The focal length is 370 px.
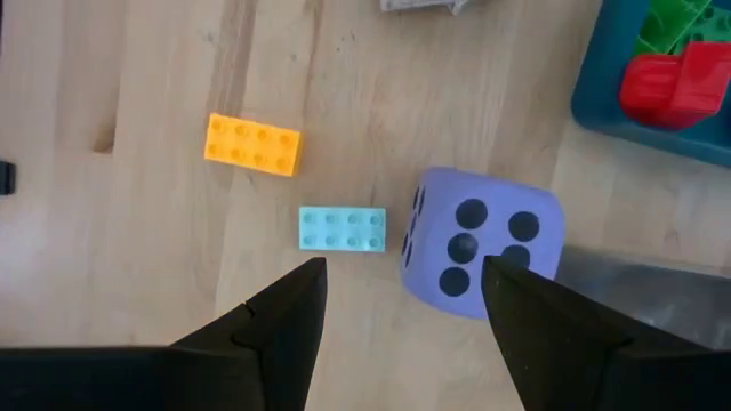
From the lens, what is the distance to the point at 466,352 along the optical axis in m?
0.286

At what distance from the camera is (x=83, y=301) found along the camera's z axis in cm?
29.1

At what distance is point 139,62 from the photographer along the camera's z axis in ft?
0.883

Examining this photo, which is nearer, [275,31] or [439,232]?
[439,232]

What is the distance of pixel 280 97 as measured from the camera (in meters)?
0.269

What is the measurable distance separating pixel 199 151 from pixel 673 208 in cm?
35.5

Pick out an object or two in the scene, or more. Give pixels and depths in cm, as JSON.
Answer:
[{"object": "light blue brick", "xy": [344, 230], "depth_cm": 26.8}, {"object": "yellow brick", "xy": [252, 145], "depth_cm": 25.3}, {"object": "purple die", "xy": [481, 231], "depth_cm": 19.7}]

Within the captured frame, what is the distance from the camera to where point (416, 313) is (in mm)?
284

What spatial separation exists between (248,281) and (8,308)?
0.647ft

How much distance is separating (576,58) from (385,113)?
141mm

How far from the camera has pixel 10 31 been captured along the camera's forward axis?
0.269 metres

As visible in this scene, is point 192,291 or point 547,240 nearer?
point 547,240

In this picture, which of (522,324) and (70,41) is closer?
(522,324)

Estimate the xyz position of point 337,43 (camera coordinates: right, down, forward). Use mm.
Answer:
(-21, -118, 264)

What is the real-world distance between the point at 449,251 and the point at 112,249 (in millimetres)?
259

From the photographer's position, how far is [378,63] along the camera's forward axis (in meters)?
0.264

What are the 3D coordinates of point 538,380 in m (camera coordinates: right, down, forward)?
(0.037, 0.037, 0.078)

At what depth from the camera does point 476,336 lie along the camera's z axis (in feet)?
0.933
